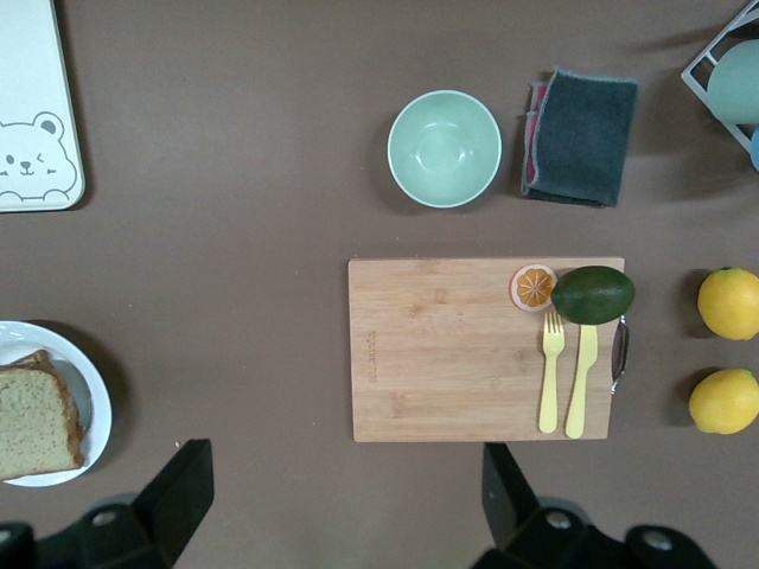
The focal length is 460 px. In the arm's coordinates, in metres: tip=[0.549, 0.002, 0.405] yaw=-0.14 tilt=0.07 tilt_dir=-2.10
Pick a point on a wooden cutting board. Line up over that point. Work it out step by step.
Wooden cutting board: pixel (446, 356)
Going straight down, the gripper lands at: (378, 278)
Gap right in the picture ≈ 0.084 m
Gap up in the picture ≈ -0.099 m
Picture right, in the arm's axes = (cos(yaw), sin(yaw)) = (cos(-0.14), sin(-0.14)) = (0.990, -0.140)
Picture up, in the arm's axes = (-sin(yaw), cos(yaw)) = (0.140, 0.990)
Move = gap right * picture right + gap up * picture up = 0.084 * (0.990, -0.140) + (-0.099) * (0.140, 0.990) = (0.069, -0.110) m
New position = tip + move = (0.549, 0.002) + (0.069, -0.110) = (0.618, -0.108) m
Length of the move = sqrt(0.069^2 + (-0.110)^2) = 0.130 m
Lined up before moving (within 0.02 m)? 0.130 >= 0.02, so no
